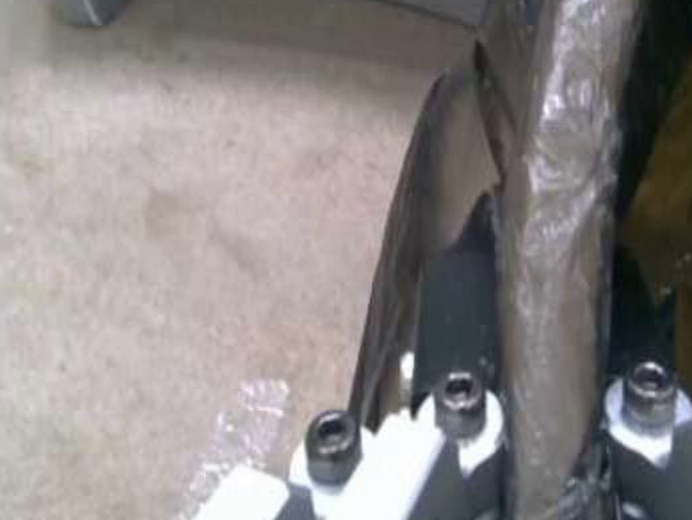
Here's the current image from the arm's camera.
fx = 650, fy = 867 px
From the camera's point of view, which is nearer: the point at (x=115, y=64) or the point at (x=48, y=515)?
point at (x=48, y=515)
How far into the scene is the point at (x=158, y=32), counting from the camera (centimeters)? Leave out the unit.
81.3
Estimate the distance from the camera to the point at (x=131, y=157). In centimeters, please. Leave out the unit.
68.8
